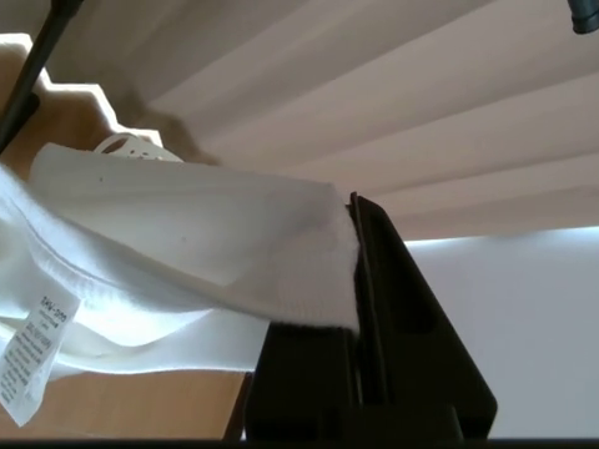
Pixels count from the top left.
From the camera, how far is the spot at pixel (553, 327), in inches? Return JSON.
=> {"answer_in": 34.8}
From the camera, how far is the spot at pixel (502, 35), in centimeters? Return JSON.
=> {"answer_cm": 61.7}
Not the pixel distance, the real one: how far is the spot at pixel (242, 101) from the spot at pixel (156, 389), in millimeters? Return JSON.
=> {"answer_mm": 916}
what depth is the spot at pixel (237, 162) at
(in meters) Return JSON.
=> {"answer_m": 1.323}
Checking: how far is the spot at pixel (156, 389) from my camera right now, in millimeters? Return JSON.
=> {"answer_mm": 1285}
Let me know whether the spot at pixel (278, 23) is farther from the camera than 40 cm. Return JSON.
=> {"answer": true}
